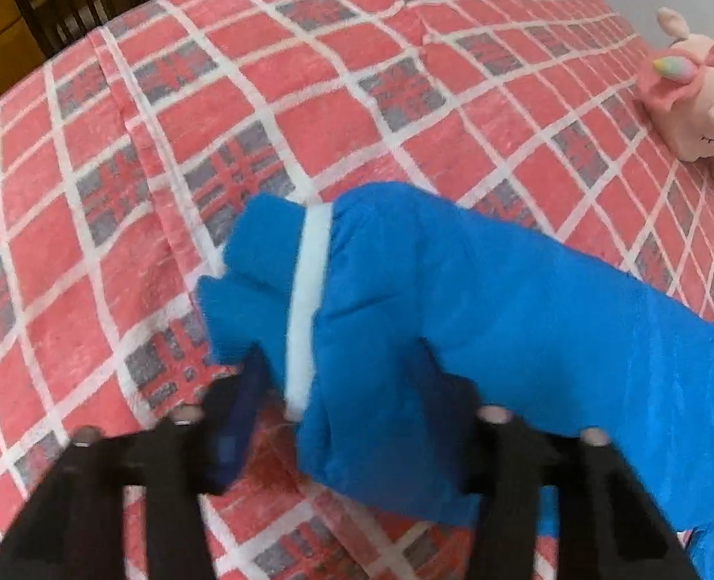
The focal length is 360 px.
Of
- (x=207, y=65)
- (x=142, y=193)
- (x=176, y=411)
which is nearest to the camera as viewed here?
(x=176, y=411)

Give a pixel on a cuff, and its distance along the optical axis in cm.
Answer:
[254, 277], 12.9 cm

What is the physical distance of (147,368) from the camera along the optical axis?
0.124 metres

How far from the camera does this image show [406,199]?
13.3cm

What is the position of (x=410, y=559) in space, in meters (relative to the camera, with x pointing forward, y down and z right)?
(0.120, 0.118, 0.025)

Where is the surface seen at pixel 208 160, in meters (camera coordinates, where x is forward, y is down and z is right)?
(0.149, -0.061, -0.070)

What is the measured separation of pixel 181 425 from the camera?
74 mm

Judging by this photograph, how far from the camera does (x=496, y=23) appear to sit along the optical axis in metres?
0.218

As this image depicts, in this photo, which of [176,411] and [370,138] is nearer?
[176,411]

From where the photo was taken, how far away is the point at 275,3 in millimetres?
185

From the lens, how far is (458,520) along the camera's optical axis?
0.116 meters

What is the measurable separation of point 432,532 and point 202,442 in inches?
4.28

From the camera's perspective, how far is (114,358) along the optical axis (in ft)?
0.401

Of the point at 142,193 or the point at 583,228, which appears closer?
the point at 142,193

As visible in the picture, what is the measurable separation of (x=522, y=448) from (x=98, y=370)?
0.156 meters

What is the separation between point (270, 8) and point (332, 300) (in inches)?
8.39

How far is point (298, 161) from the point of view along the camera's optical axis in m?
0.156

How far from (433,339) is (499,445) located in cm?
5.9
